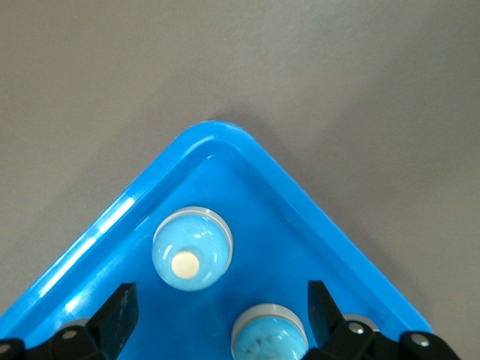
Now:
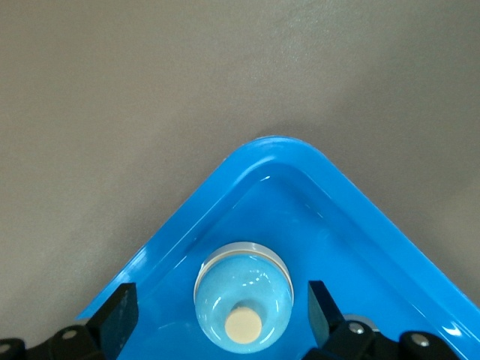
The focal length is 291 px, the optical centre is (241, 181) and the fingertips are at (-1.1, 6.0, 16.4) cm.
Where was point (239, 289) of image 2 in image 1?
[186, 238]
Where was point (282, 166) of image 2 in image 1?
[222, 145]
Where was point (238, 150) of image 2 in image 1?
[186, 130]
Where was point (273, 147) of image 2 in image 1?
[212, 129]
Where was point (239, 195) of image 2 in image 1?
[191, 168]
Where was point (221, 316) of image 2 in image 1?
[169, 258]
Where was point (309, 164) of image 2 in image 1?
[240, 144]
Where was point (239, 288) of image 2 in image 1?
[185, 238]
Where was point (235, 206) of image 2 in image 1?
[189, 177]
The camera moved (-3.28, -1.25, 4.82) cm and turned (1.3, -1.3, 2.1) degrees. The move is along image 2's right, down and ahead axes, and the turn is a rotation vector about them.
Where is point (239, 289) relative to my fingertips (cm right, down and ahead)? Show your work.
Match in image 1: (186, 238)
Lens distortion: small
Corrected for the turn = (186, 238) rotated by (-1.3, 1.3, -2.1) degrees = (195, 247)
Shift in x = 195 − 239 = -44 px
Pixels from centre = 195 − 241 = -46 px
Depth = (focal length × move right − pixels from centre × move ahead) ÷ shift = (291 × (-3.28) − (-46) × 4.82) ÷ (-44) = (-954.48 − (-221.72)) ÷ (-44) = -732.76 ÷ (-44) = 16.7 cm
Right of the camera = (x − centre x) × depth ÷ focal length = (239 − 241) × 16.7 ÷ 291 = -0.1 cm
Down from the camera = (y − centre y) × depth ÷ focal length = (289 − 181) × 16.7 ÷ 291 = 6.2 cm
Offset = (right, down, depth) − fingertips = (-0.1, 6.2, 16.7) − (-1.1, 6.0, 16.4) = (1.0, 0.2, 0.3) cm
Between the fingers? yes
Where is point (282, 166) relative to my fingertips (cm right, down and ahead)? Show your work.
Match in image 1: (222, 145)
Lens distortion: small
Corrected for the turn = (222, 145) rotated by (-1.3, 1.3, -2.1) degrees = (227, 152)
Shift in x = 227 − 282 = -55 px
Pixels from centre = 227 − 241 = -14 px
Depth = (focal length × move right − pixels from centre × move ahead) ÷ shift = (291 × (-3.28) − (-14) × 4.82) ÷ (-55) = (-954.48 − (-67.48)) ÷ (-55) = -887 ÷ (-55) = 16.1 cm
Right of the camera = (x − centre x) × depth ÷ focal length = (282 − 241) × 16.1 ÷ 291 = 2.3 cm
Down from the camera = (y − centre y) × depth ÷ focal length = (166 − 181) × 16.1 ÷ 291 = -0.8 cm
Offset = (right, down, depth) − fingertips = (2.3, -0.8, 16.1) − (-1.1, 6.0, 16.4) = (3.4, -6.8, -0.3) cm
Between the fingers? no
